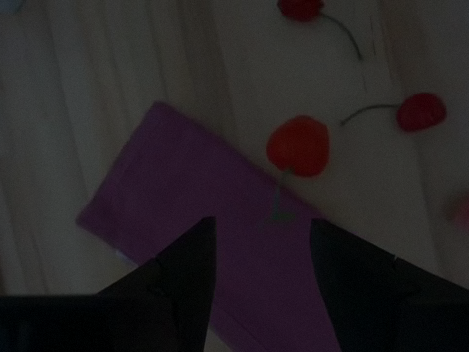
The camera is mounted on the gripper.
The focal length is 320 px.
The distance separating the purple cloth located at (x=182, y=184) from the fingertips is 13.9cm.
